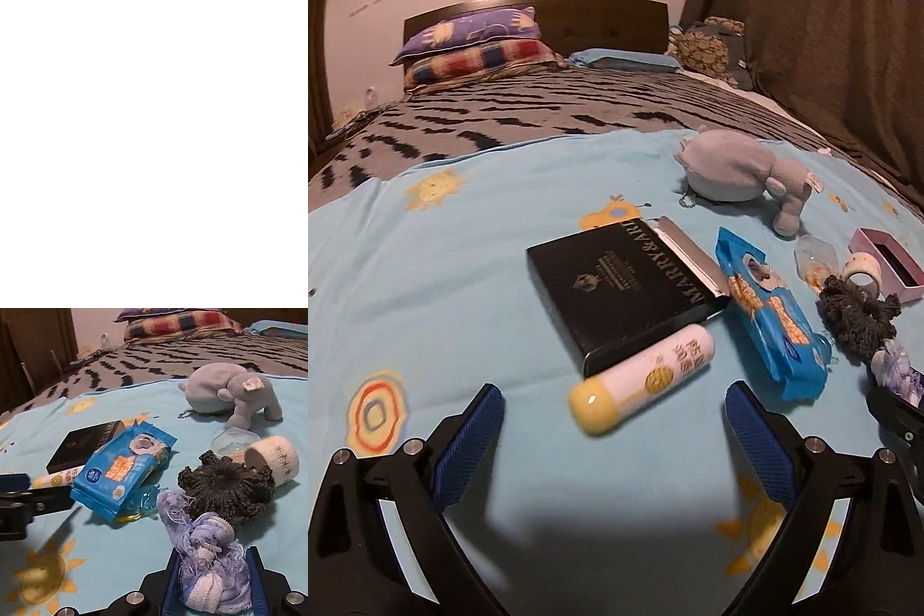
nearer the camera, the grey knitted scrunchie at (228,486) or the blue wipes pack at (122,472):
grey knitted scrunchie
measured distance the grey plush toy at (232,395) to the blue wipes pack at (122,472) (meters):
0.129
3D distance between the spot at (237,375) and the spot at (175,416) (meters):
0.097
